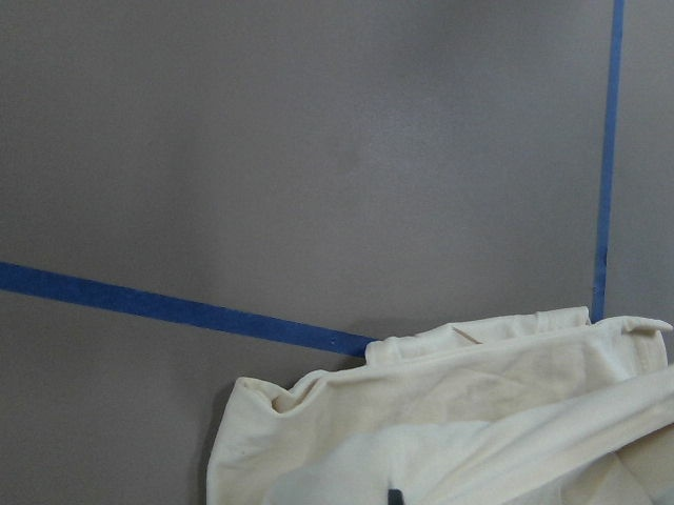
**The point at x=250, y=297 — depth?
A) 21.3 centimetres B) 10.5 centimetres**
A

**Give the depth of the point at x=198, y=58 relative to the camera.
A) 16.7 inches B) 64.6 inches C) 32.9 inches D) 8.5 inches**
D

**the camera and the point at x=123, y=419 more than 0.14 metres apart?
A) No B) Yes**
B

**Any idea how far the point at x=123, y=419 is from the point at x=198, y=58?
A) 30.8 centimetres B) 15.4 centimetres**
B

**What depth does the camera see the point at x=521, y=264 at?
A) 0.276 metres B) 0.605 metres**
A

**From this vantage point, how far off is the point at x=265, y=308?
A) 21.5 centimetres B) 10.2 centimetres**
A

